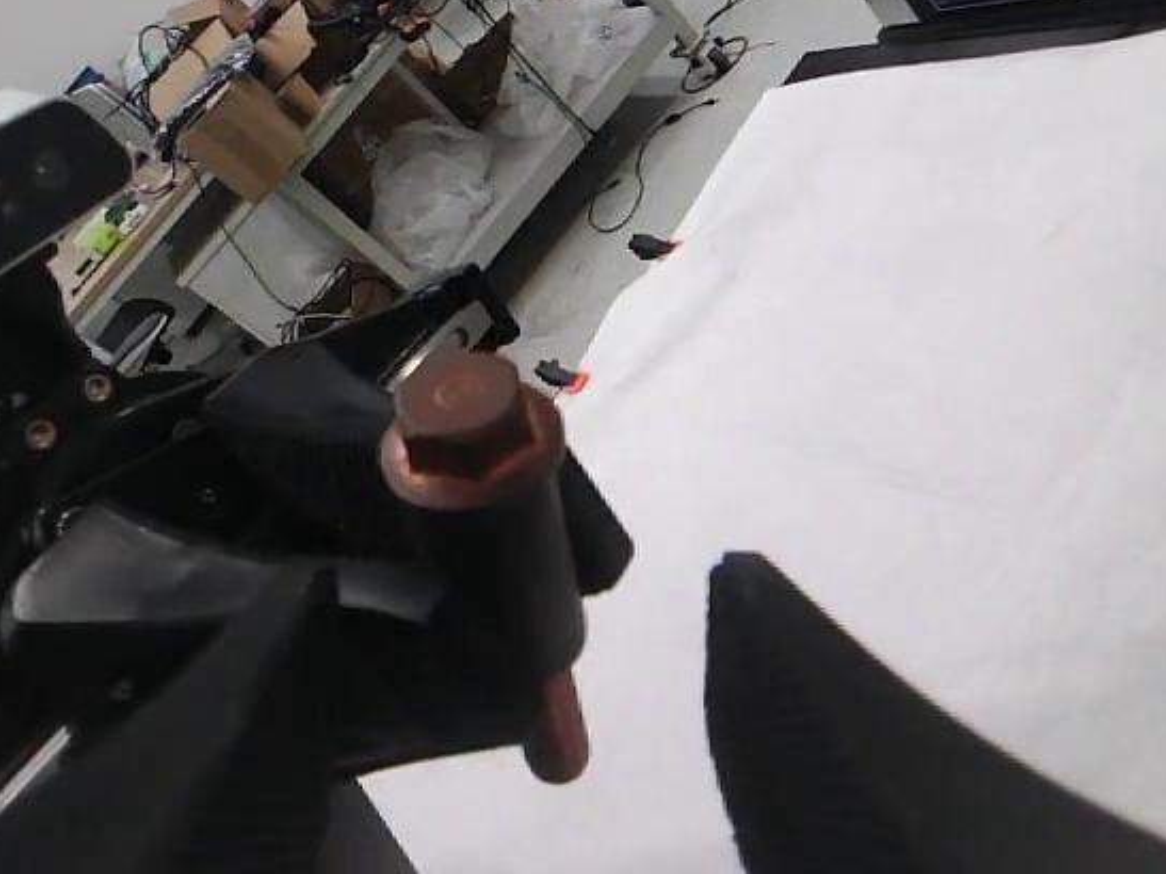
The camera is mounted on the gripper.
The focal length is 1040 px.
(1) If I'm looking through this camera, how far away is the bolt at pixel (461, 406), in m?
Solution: ~0.115 metres
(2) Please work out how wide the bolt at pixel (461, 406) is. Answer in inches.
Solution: ~0.6 inches
